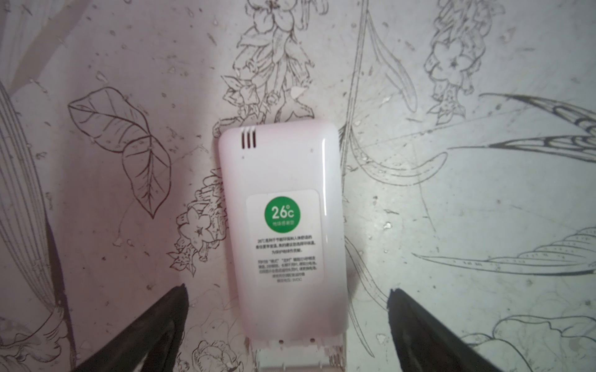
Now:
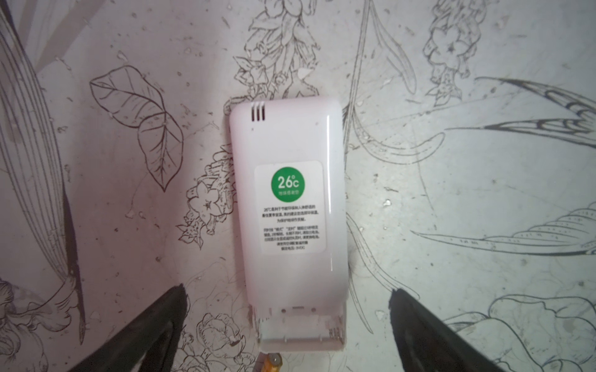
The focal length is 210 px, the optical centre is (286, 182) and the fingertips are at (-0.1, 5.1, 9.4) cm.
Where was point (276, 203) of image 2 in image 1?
[270, 234]
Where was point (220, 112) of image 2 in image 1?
[209, 135]
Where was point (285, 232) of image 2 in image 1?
[281, 263]
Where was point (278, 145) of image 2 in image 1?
[271, 174]
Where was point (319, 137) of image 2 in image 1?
[314, 164]
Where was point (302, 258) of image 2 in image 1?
[299, 290]
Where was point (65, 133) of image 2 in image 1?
[45, 159]
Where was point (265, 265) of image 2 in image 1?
[260, 297]
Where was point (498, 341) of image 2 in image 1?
[503, 362]
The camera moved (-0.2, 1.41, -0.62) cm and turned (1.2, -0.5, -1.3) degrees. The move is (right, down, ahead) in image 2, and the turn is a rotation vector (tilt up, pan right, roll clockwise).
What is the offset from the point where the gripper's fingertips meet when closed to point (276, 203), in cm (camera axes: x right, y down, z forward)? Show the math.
In image 1: (270, 234)
Lens distortion: small
With the camera's turn undone = (270, 234) rotated by (-1.2, 0.5, 1.3) degrees = (271, 238)
Parallax in y = 238 - 203 = 35 px
Pixels from centre = 238 - 182 = 56 px
Depth = (focal length * move down - pixels from centre * move ahead) / parallax = (210 * 1.41 - 56 * (-0.62)) / 35 = (296.1 - (-34.72)) / 35 = 330.82 / 35 = 9.5 cm
Right of the camera = (x - centre x) * depth / focal length = (276 - 286) * 9.5 / 210 = -0.5 cm
Down from the camera = (y - centre y) * depth / focal length = (203 - 182) * 9.5 / 210 = 0.9 cm
Offset = (right, down, depth) - fingertips = (-0.5, 0.9, 9.5) - (-0.1, 5.1, 9.4) = (-0.4, -4.2, 0.1) cm
Is that point where the fingertips would close? no
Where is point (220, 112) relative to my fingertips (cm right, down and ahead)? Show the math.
In image 1: (209, 135)
Lens distortion: small, but non-square pixels can throw off triangulation
Estimated depth: about 11.2 cm
Right of the camera: about -3.5 cm
Down from the camera: about -3.5 cm
Offset = (right, down, depth) - fingertips = (-3.5, -3.5, 11.2) - (-0.1, 5.1, 9.4) = (-3.4, -8.6, 1.8) cm
Is that point where the fingertips would close? no
